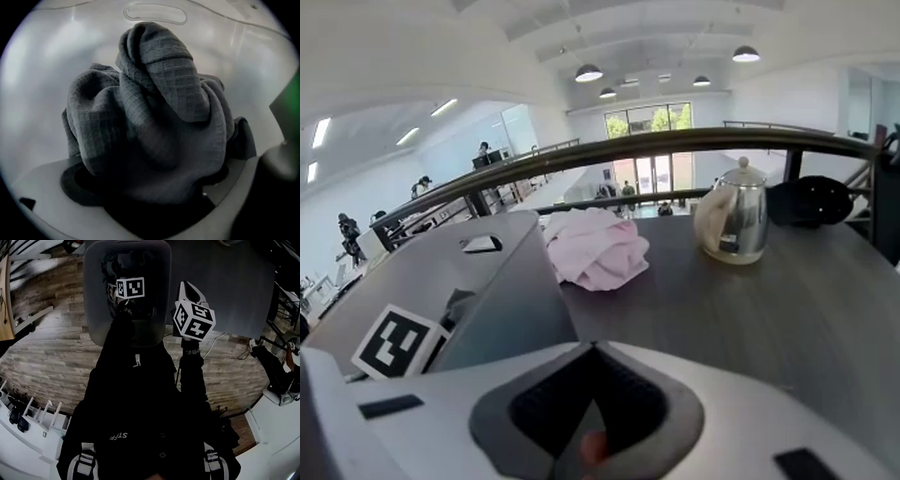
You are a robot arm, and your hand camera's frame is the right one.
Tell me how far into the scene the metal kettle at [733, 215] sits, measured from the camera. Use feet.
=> 1.2
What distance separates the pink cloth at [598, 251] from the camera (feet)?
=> 1.3
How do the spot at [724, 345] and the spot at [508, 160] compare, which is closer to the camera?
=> spot at [724, 345]
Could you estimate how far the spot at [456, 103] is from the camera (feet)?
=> 11.8
